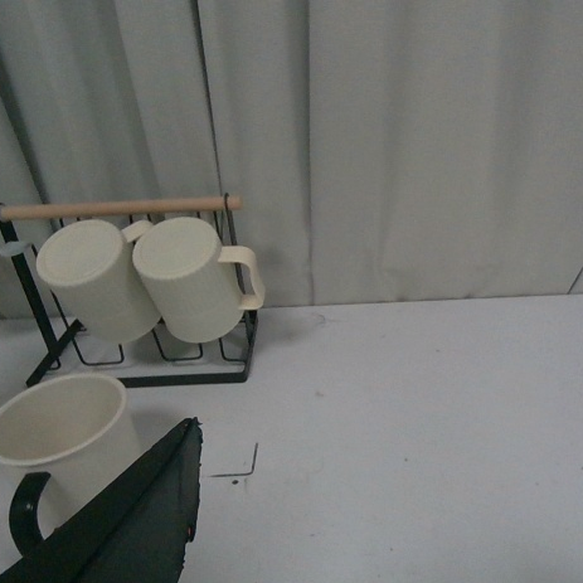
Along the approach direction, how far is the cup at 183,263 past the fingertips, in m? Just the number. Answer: 0.313
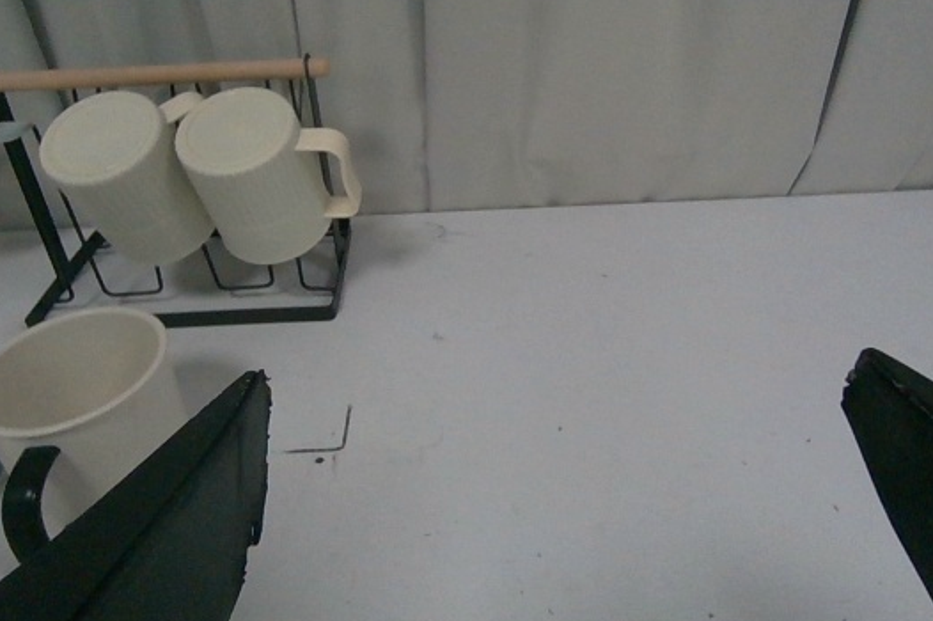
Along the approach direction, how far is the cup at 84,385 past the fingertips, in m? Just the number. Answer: 0.229
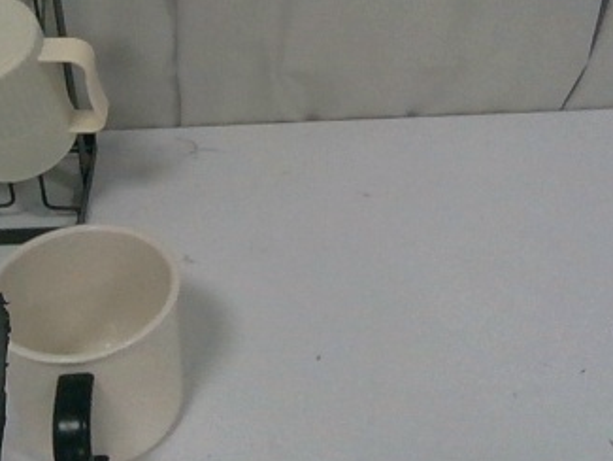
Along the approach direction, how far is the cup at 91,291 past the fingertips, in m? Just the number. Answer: 0.245
